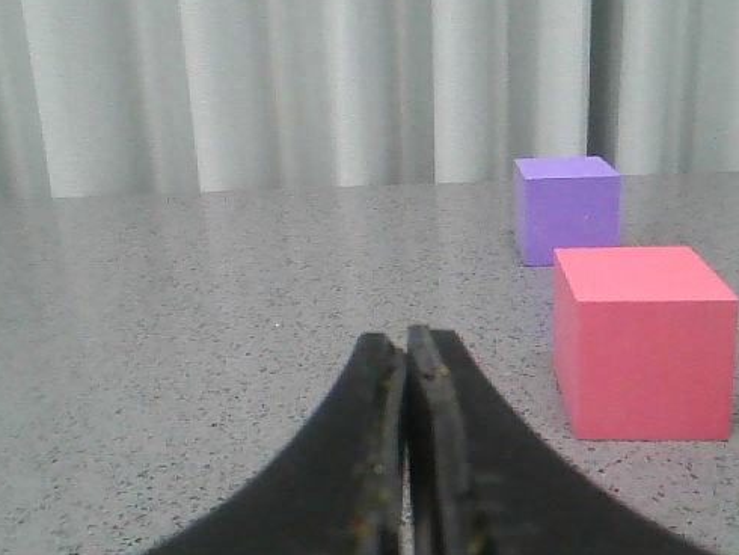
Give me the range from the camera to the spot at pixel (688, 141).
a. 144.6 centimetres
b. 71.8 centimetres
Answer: b. 71.8 centimetres
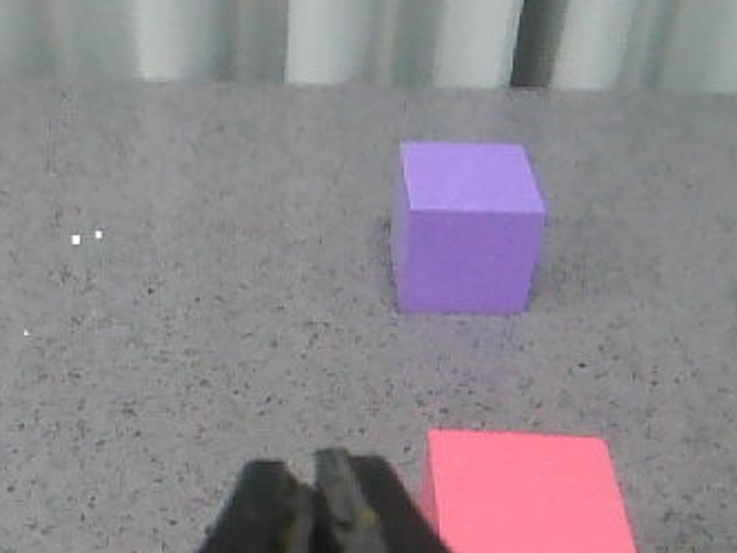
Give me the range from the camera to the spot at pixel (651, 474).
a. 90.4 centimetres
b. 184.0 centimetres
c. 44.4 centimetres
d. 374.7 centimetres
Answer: c. 44.4 centimetres
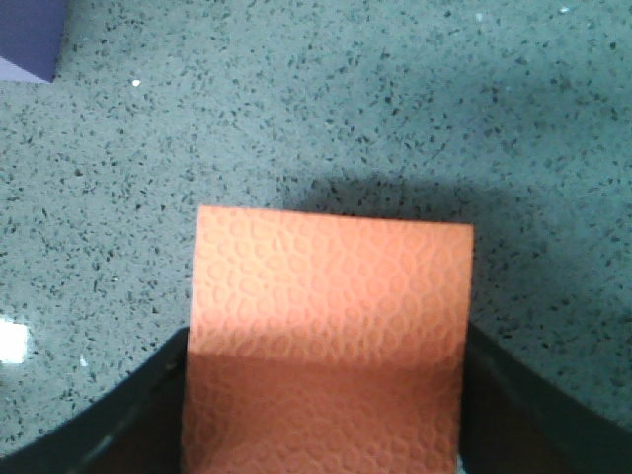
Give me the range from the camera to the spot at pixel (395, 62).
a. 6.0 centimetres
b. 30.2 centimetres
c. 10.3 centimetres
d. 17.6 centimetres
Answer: d. 17.6 centimetres
